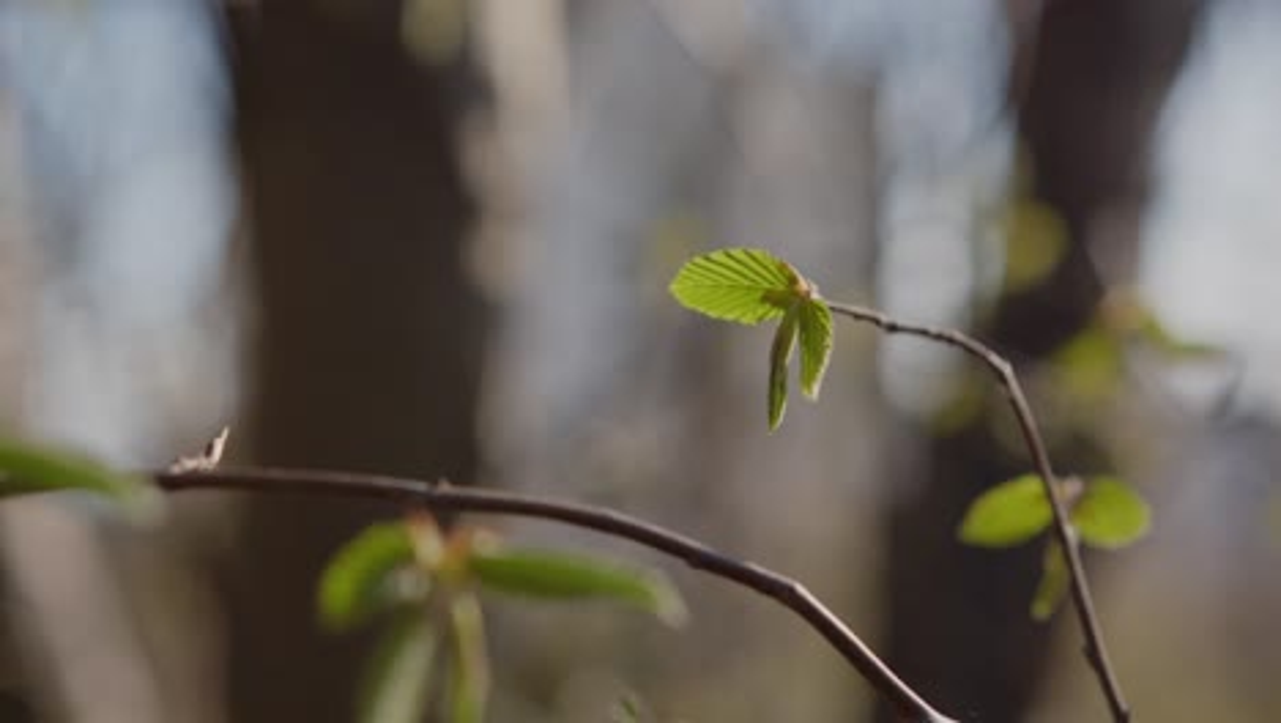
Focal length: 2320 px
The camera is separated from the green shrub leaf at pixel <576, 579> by 52.6 centimetres.
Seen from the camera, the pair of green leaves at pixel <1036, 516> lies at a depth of 53.7 centimetres.
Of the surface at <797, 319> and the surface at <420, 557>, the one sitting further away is the surface at <420, 557>.
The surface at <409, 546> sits 53.0 centimetres from the camera.
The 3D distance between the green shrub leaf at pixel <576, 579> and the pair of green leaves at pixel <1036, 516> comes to 10.8 centimetres.
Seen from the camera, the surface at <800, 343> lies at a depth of 44.9 centimetres.
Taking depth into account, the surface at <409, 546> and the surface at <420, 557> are 0.4 centimetres apart.
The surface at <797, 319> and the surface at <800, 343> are 0.6 centimetres apart.
